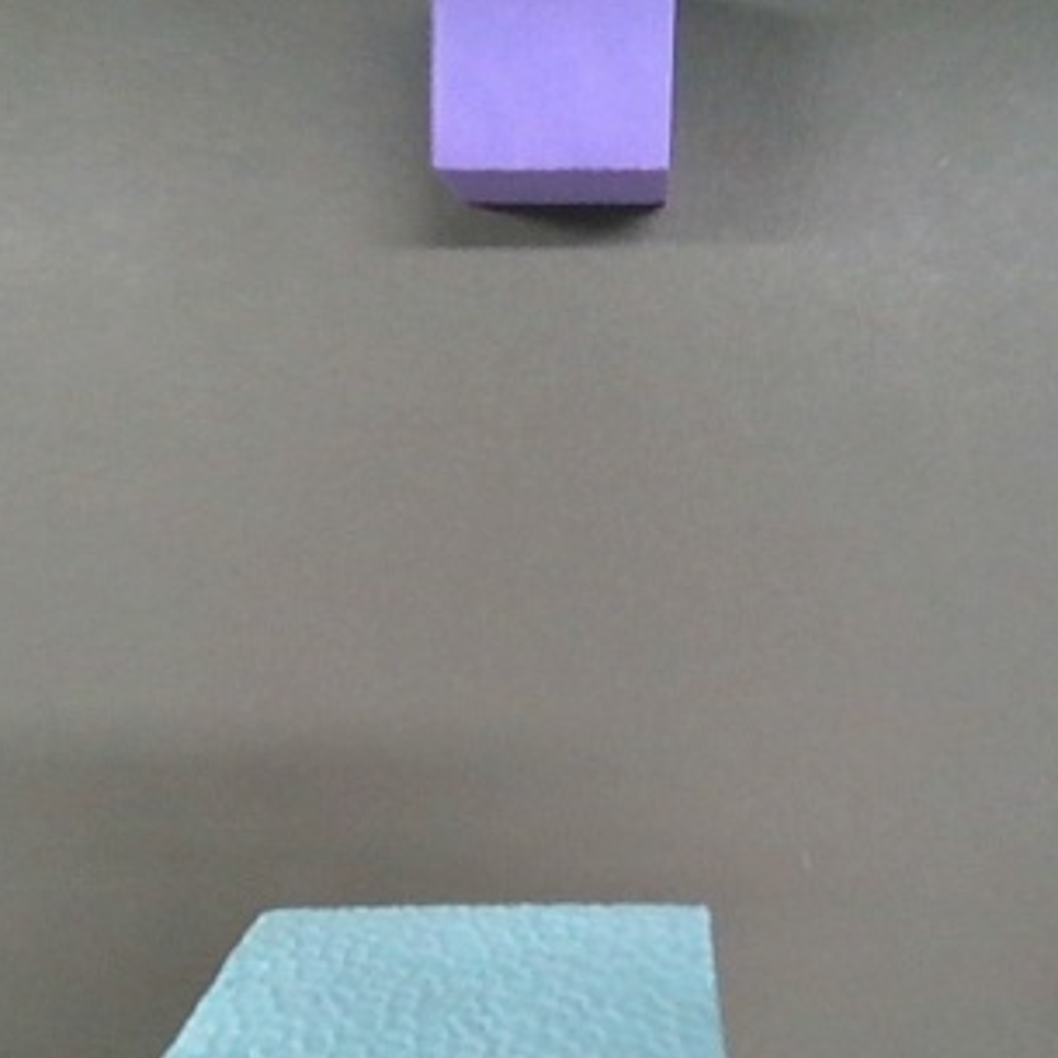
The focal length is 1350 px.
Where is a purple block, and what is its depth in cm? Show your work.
Location: (556, 5)
Edge pixels: (435, 57), (671, 57)
Span in the image = 671 - 435 = 236 px
True span ≈ 5.9 cm
Distance = focal length * true span / span in the image = 1350 * 5.9 / 236 = 33.8 cm
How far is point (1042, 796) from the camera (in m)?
0.424
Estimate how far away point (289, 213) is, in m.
0.407
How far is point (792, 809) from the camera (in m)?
0.433
